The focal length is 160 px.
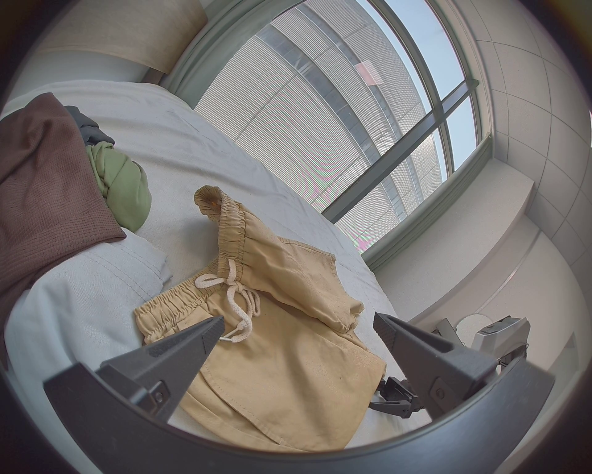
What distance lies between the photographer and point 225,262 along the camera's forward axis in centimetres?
17.6

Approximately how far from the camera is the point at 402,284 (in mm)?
1593

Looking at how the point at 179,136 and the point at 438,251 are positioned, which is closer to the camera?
the point at 179,136

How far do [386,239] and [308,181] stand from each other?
3.512 ft

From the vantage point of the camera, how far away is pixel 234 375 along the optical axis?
4.55 inches

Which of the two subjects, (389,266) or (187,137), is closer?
(187,137)

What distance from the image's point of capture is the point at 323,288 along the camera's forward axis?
36.8 cm

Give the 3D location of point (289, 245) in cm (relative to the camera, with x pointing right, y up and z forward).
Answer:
(-1.3, -1.9, 39.9)

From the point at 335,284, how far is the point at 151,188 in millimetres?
479

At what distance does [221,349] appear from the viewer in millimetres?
125

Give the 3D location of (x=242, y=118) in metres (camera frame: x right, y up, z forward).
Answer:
(-0.336, 0.772, 0.849)

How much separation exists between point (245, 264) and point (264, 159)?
1.065 metres

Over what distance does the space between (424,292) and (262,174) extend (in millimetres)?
1931

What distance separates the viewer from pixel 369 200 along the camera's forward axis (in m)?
1.424

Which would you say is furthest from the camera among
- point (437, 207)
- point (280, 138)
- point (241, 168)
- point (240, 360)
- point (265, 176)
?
point (437, 207)

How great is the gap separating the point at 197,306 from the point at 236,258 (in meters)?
0.068

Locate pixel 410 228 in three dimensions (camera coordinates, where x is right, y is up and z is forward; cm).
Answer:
(128.5, 10.6, 153.1)

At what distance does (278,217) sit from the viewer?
49.8cm

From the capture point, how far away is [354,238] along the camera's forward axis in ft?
5.546

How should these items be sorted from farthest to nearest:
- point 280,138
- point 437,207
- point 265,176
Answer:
point 437,207, point 280,138, point 265,176

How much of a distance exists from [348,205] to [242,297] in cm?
133.5

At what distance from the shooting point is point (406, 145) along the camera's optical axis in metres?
1.000

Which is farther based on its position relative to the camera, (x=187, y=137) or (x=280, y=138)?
(x=280, y=138)
